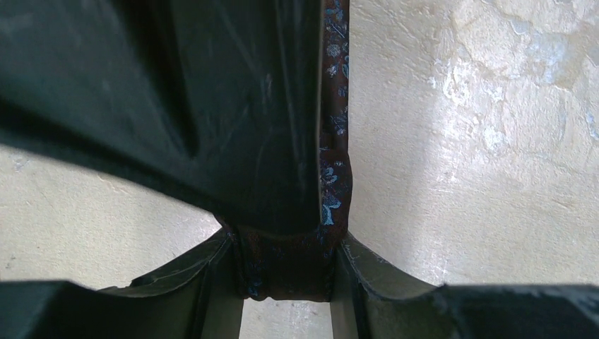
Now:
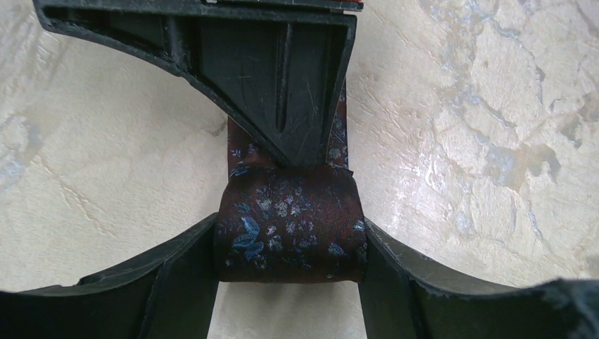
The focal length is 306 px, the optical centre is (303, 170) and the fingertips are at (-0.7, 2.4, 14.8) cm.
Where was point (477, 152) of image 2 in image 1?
[514, 45]
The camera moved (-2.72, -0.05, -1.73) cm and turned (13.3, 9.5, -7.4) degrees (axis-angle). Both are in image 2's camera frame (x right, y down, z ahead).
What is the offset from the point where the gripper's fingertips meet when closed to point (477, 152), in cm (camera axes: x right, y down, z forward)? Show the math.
Match in image 1: (514, 45)
Lens distortion: small
Corrected for the turn = (514, 45) rotated by (-13.3, -9.5, 7.4) degrees = (446, 150)
Shift in x = 446 - 477 = -31 px
Pixels from centre = 446 - 303 = 143 px
Depth = (focal length * move right - pixels from centre * move ahead) / shift = (306 * (-2.72) - 143 * (-1.73)) / (-31) = (-832.32 - (-247.39)) / (-31) = -584.93 / (-31) = 18.9 cm
Right of the camera ~ 10.9 cm
Down from the camera ~ -1.1 cm
Offset = (right, down, depth) - fingertips = (10.9, -1.1, 18.9) - (-0.7, 2.4, 14.8) = (11.6, -3.5, 4.1) cm
Would the fingertips close on that exact spot? no
